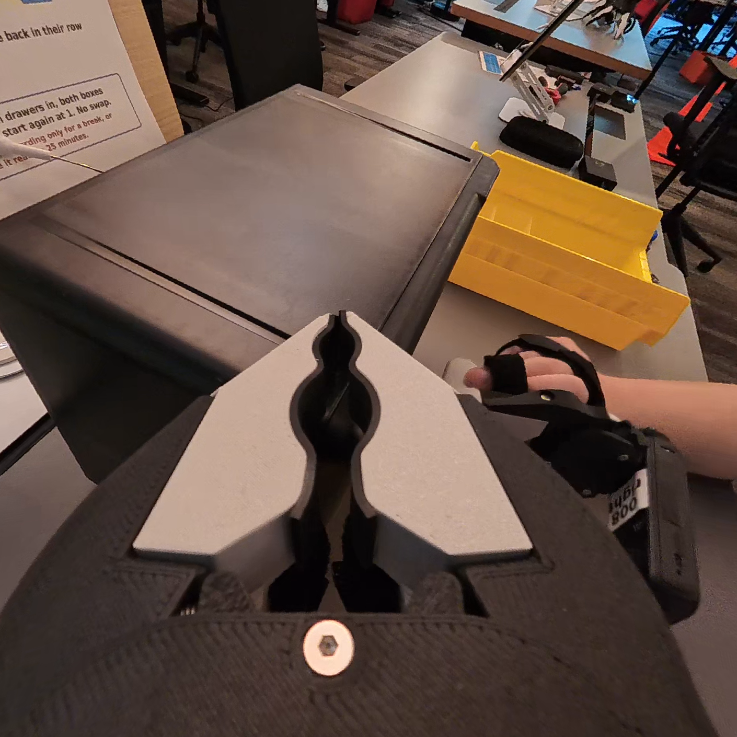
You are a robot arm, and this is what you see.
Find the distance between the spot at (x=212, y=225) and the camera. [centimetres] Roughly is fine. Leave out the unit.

18

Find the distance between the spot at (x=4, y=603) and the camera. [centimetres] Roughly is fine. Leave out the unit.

24

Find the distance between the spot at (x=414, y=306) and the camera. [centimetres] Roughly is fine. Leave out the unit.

18

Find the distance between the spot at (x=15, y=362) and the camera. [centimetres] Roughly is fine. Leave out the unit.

33

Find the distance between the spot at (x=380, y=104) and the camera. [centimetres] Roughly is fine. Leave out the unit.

98

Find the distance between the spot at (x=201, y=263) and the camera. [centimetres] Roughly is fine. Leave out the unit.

16

